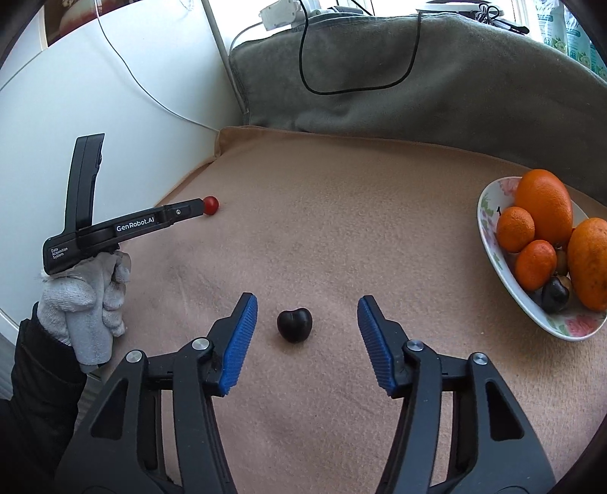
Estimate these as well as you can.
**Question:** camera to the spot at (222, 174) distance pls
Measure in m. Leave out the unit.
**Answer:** 0.363

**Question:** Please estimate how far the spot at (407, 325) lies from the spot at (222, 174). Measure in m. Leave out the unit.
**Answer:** 0.347

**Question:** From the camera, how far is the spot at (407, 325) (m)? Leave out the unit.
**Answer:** 0.141

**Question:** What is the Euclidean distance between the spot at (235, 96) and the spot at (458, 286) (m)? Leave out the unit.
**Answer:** 0.496

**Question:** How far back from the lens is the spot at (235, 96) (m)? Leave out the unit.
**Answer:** 0.405

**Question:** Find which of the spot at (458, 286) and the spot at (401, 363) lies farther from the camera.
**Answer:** spot at (458, 286)

